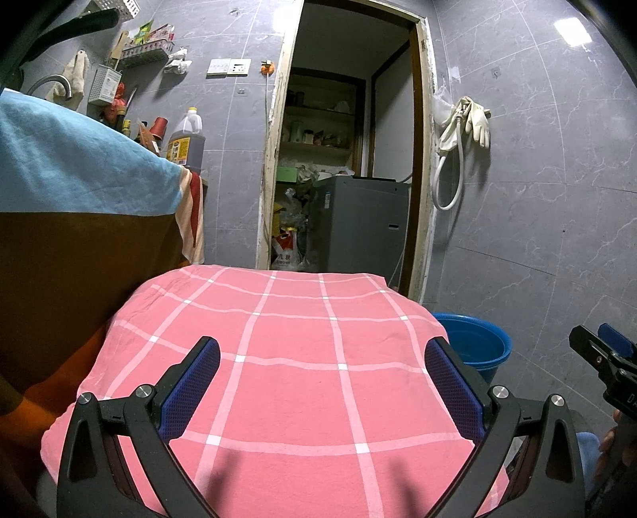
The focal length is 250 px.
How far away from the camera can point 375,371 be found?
23.3 centimetres

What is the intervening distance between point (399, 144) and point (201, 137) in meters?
1.37

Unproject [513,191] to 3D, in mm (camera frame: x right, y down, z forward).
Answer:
(712, -283, 658)

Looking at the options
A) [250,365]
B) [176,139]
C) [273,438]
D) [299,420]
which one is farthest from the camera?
[176,139]

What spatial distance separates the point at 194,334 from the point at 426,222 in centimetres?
105.9

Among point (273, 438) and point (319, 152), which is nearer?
point (273, 438)

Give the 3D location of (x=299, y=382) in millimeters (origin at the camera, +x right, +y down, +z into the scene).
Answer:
(-19, 106, 210)

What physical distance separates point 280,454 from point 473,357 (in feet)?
1.96

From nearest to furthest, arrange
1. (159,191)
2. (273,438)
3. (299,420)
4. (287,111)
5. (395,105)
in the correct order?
(273,438) → (299,420) → (159,191) → (395,105) → (287,111)

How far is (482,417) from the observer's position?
0.06 meters

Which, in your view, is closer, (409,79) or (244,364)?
(244,364)

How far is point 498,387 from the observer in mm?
64

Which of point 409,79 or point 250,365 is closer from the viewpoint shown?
point 250,365

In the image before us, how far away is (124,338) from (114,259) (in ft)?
0.45

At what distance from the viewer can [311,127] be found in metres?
2.00

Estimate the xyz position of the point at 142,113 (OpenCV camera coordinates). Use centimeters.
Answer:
(-72.7, -63.2, 64.7)

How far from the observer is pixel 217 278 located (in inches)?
17.25

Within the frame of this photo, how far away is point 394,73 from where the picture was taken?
4.726 feet

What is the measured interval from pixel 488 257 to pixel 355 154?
1.66 metres

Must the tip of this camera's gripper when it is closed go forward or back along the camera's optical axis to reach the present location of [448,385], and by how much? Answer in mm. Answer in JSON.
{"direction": "back", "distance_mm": 49}

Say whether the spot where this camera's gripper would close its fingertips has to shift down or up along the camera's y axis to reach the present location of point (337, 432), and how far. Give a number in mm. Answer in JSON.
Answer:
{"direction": "down", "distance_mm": 90}

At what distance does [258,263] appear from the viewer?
91.9 cm

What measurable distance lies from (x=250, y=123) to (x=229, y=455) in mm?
961

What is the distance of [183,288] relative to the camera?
13.83 inches

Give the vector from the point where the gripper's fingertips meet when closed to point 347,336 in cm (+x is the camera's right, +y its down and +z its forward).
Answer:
(3.4, 4.8, 15.9)

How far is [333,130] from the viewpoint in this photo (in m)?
2.04

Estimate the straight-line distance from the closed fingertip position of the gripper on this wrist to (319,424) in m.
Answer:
0.09
